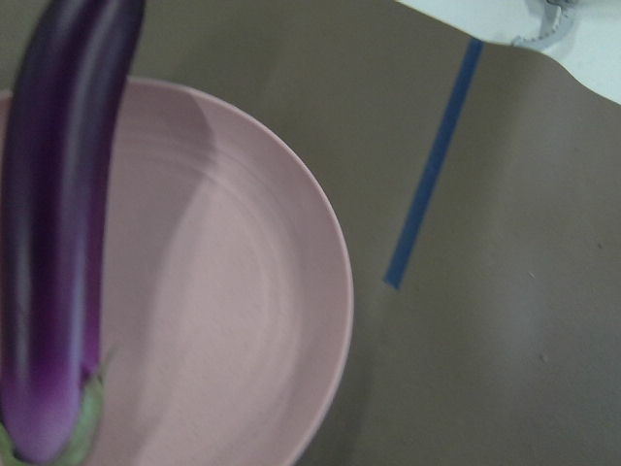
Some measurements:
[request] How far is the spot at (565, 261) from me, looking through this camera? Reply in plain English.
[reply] The z-distance from the camera to the spot at (565, 261) is 11.0in.
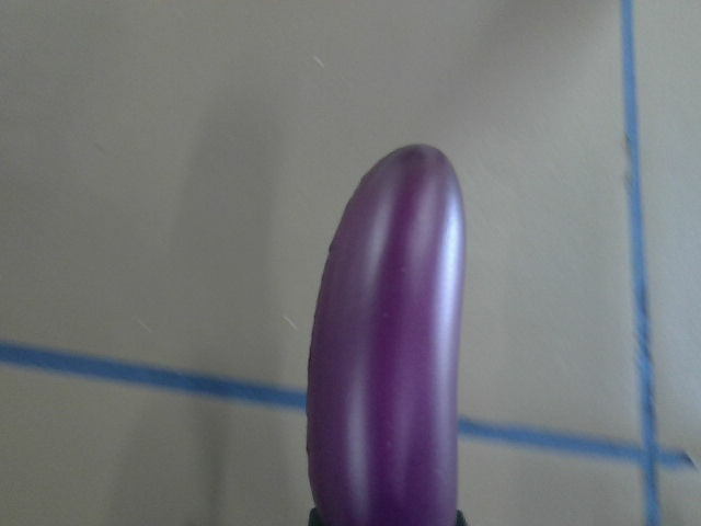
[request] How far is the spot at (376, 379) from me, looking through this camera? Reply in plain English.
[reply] The z-distance from the camera to the spot at (376, 379) is 4.7in.
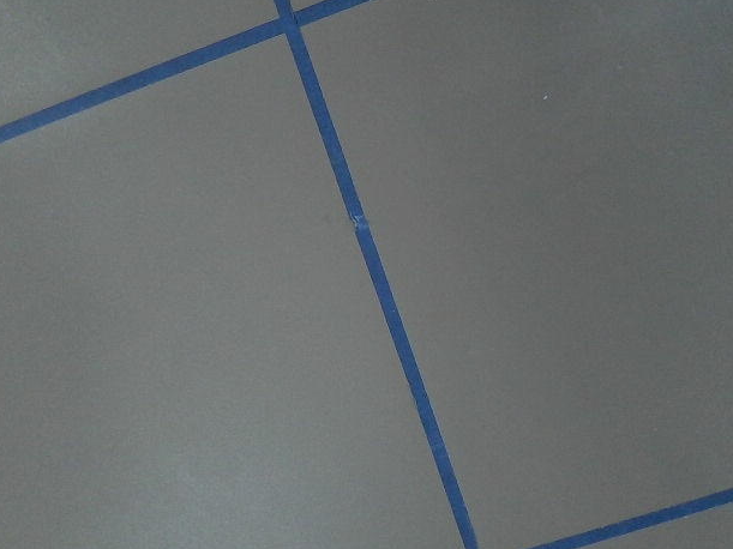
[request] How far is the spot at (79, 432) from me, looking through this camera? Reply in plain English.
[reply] The z-distance from the camera to the spot at (79, 432) is 16.0in.
